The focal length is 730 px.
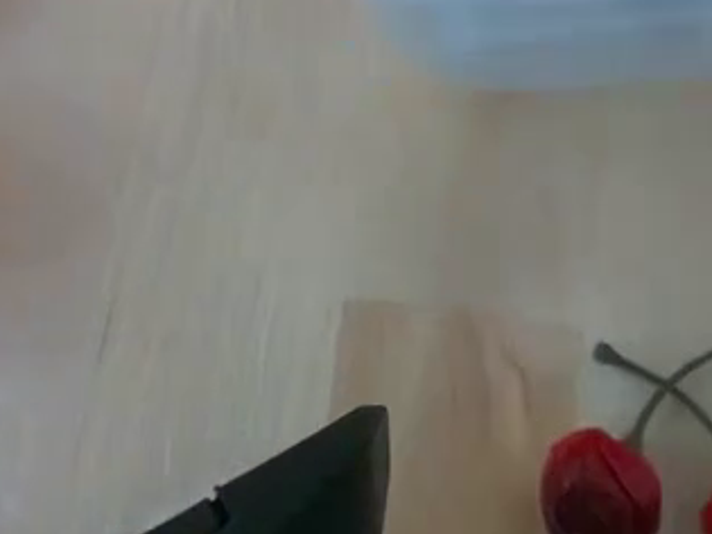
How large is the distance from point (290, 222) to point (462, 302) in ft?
0.11

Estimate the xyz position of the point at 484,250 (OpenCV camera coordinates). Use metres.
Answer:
(0.024, -0.003, 0.134)

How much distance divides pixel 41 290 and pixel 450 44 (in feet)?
0.29

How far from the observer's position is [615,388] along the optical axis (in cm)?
12.4

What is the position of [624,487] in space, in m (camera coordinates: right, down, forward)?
(0.041, 0.034, 0.107)

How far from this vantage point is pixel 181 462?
133 millimetres

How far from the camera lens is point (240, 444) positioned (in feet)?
0.43

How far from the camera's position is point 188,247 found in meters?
0.14

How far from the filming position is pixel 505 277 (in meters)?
0.13

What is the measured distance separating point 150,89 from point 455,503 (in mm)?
96

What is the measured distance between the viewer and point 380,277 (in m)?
0.14

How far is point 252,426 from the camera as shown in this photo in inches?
5.23

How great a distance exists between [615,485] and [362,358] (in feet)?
0.16

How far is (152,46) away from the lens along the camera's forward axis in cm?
15.3

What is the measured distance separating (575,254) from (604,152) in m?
0.02

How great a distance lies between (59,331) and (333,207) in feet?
0.17

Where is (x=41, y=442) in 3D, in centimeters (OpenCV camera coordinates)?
(-5.3, 3.1, 13.8)

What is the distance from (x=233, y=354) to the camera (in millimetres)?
136
